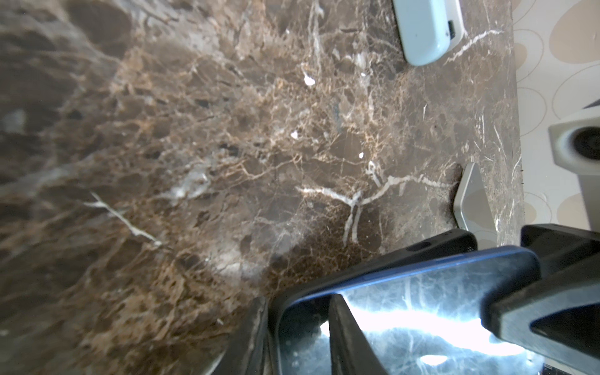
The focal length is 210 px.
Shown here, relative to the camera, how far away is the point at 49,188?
6.2 centimetres

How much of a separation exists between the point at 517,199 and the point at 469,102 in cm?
28.8

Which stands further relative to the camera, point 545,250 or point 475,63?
point 475,63

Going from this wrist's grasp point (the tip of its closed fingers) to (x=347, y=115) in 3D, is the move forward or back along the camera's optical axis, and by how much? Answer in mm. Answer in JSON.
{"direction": "forward", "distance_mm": 41}

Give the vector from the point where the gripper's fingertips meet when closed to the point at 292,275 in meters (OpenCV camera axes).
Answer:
(-0.001, -0.008, 0.016)

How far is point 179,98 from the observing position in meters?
0.081

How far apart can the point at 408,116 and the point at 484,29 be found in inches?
10.30

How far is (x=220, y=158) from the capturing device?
90 mm

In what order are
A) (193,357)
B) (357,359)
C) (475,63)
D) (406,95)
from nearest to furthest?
1. (357,359)
2. (193,357)
3. (406,95)
4. (475,63)

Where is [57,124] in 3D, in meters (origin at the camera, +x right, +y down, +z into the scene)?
(-0.072, -0.017, 0.063)

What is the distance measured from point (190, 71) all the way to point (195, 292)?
0.082m

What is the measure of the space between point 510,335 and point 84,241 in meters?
0.190

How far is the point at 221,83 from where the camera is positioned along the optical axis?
90 millimetres

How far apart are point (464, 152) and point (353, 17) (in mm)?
208

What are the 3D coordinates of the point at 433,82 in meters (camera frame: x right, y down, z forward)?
(0.134, -0.096, 0.206)

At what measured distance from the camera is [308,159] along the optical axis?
4.59 inches

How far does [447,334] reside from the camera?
0.362ft

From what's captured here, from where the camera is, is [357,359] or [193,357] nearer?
[357,359]

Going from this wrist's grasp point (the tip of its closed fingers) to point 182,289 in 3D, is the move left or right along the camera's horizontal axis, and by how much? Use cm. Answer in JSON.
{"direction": "left", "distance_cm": 4.3}

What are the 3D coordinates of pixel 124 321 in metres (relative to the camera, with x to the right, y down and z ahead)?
(-0.059, 0.042, 0.071)

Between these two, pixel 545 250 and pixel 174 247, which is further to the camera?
pixel 545 250

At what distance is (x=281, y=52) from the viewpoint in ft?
0.351

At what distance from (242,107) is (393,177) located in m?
0.125

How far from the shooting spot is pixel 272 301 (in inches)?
4.05

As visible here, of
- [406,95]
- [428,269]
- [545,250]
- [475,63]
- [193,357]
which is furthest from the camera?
[475,63]

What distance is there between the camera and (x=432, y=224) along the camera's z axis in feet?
0.664

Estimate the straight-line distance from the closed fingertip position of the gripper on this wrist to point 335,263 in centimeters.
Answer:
4.2
